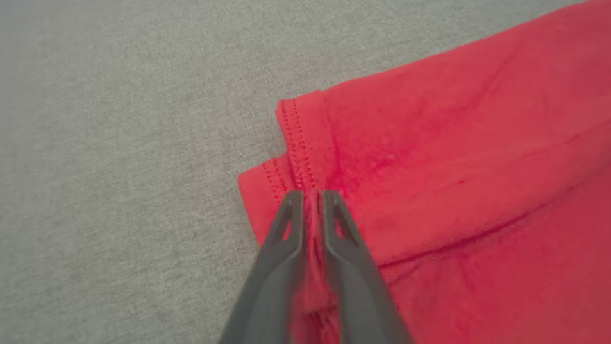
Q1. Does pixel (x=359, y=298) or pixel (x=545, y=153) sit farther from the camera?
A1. Pixel (x=545, y=153).

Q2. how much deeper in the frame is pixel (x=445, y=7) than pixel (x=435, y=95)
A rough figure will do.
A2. 4 cm.

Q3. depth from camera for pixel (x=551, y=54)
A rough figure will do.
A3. 15 cm.

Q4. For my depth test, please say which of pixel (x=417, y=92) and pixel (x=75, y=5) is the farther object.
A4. Pixel (x=75, y=5).

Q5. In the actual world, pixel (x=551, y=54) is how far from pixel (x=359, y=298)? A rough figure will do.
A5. 16 cm.

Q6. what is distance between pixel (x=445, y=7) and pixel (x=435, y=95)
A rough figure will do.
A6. 8 cm.

